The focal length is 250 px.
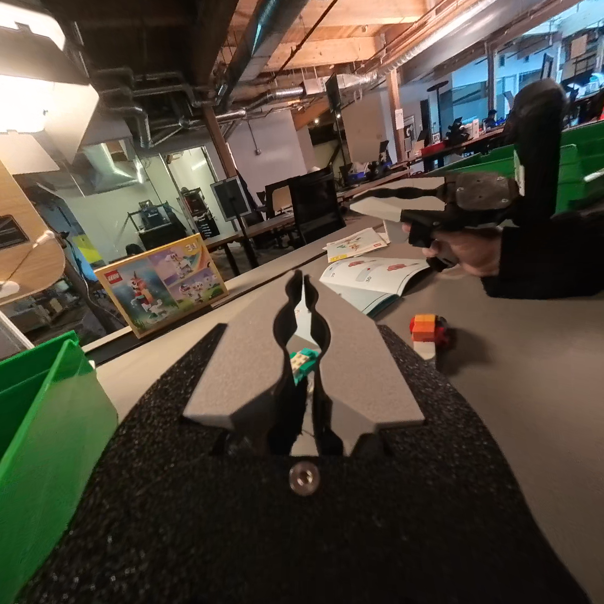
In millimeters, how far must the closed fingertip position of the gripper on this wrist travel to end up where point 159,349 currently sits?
367

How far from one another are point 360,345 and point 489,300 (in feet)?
0.838

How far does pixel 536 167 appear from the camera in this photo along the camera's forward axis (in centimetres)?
21.4

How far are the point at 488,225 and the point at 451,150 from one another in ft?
15.052

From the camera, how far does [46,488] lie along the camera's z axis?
0.381ft

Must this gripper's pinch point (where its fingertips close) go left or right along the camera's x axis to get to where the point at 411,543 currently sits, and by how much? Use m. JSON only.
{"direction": "right", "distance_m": 0.018}

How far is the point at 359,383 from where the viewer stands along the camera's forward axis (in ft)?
0.240

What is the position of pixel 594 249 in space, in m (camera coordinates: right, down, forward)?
(0.262, -0.047, 0.227)

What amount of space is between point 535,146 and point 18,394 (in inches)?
20.16

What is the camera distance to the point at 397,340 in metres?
0.089

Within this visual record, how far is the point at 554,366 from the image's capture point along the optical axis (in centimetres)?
17.9

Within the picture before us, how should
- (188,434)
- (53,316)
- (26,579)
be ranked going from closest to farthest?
(188,434) → (26,579) → (53,316)

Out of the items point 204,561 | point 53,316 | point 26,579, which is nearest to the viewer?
point 204,561

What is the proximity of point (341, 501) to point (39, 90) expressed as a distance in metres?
0.643

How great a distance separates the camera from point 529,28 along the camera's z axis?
4.748 meters

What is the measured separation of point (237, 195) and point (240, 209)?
105mm

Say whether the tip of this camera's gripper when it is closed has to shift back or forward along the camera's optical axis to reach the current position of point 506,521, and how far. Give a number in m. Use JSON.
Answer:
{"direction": "back", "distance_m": 0.105}

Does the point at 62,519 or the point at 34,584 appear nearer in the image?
the point at 34,584

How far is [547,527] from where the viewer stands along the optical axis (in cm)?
11.2

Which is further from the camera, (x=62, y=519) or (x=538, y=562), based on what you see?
(x=62, y=519)

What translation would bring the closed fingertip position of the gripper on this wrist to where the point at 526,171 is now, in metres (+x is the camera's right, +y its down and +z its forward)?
(0.194, -0.098, 0.066)

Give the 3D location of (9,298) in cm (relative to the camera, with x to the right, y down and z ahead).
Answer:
(-37.1, -0.5, 32.2)

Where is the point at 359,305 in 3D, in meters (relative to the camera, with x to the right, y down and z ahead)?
(0.072, 0.005, 0.317)

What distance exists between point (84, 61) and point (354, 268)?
438.4 centimetres

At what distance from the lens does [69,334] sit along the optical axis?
10.27 inches

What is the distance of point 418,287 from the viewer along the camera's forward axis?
1.108 feet

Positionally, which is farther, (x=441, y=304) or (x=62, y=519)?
(x=441, y=304)
